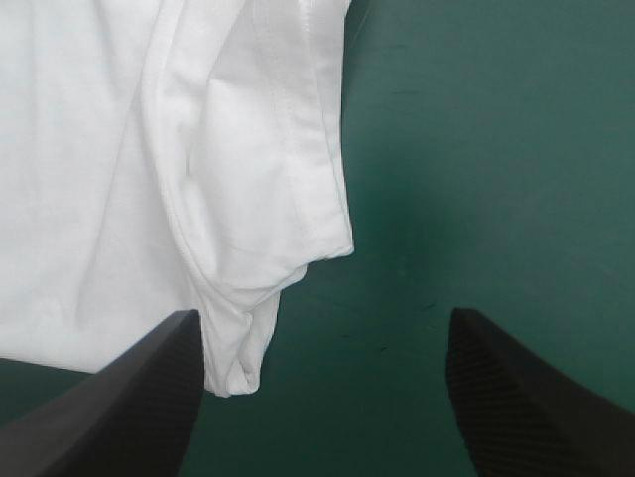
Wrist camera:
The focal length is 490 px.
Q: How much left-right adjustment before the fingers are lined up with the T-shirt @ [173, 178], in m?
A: left by 0.074
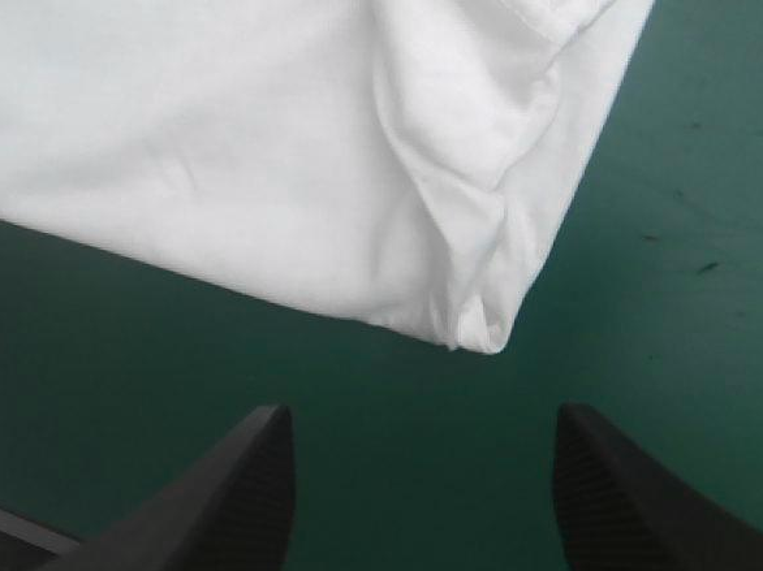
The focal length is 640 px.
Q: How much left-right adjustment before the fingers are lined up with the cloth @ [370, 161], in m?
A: left by 0.014
